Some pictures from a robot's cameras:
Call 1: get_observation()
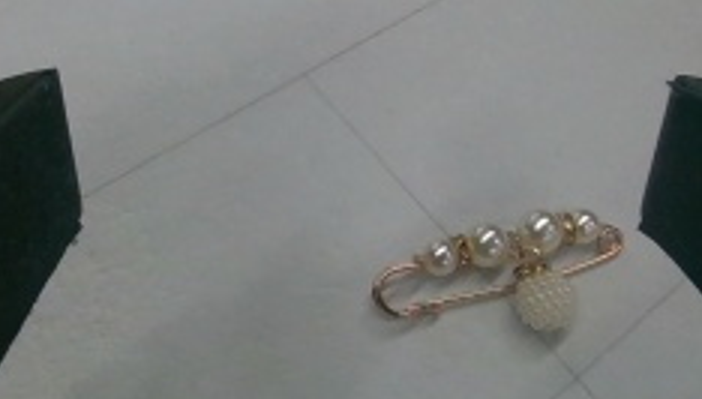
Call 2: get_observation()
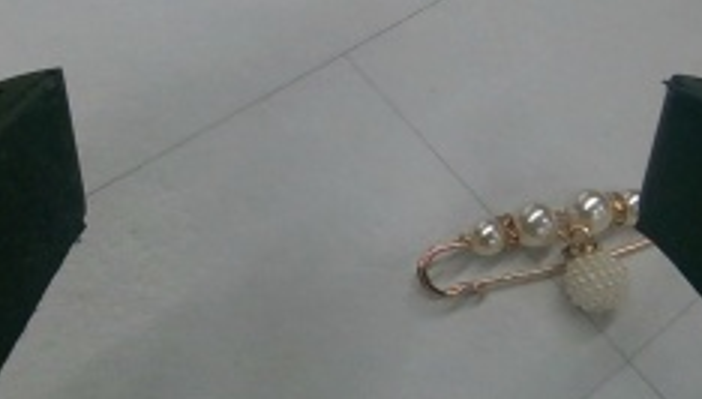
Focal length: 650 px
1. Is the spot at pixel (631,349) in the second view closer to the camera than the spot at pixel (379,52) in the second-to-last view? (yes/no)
yes
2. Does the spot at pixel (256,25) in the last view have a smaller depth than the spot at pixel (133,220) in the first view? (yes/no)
no
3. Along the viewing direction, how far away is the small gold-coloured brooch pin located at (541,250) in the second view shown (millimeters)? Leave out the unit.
140
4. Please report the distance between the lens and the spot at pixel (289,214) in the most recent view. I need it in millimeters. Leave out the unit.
142
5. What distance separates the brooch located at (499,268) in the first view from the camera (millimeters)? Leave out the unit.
143
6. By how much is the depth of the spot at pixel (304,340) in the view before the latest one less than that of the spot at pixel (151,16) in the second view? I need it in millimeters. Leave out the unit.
33
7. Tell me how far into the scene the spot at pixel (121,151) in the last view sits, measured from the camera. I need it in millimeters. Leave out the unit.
148
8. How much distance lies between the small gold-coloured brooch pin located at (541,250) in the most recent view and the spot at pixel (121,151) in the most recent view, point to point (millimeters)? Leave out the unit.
96
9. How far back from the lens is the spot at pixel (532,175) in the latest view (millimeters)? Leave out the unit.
149
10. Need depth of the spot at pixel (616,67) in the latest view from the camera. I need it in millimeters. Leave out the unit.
164
